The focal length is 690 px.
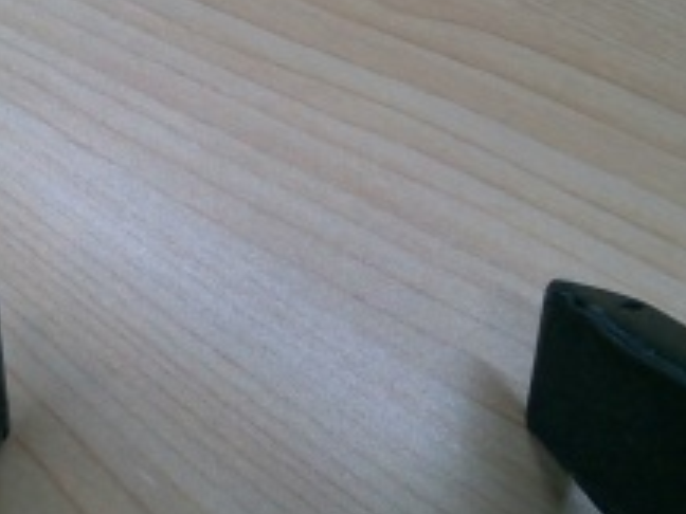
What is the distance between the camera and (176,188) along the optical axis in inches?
4.74

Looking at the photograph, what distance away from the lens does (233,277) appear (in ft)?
0.37

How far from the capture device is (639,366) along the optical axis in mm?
76

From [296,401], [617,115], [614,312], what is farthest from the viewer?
[617,115]

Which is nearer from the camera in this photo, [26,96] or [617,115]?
[26,96]

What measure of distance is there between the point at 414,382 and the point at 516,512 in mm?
23

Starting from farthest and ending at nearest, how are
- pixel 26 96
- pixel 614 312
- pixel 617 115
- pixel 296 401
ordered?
pixel 617 115 → pixel 26 96 → pixel 296 401 → pixel 614 312

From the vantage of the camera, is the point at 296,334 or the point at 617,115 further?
the point at 617,115

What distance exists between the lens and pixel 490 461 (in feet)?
0.35

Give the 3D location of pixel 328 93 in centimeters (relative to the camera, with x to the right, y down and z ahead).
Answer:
(-0.3, -3.2, 13.7)

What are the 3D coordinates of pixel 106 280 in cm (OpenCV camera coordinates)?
(-3.9, 0.4, 10.9)

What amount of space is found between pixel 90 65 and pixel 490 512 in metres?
0.11

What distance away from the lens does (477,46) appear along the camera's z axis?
15.0 cm

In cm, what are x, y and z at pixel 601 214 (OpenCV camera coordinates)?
(4.5, -0.8, 13.3)

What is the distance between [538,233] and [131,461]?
0.08 meters

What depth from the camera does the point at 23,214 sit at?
0.369 ft

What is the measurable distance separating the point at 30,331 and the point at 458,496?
69mm

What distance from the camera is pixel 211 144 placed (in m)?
0.13

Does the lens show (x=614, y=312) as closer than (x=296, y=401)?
Yes

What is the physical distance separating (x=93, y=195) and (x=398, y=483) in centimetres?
6.9

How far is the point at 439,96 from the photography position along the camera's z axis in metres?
0.14

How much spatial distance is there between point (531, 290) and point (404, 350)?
0.99 inches

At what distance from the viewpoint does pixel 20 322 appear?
0.338 ft
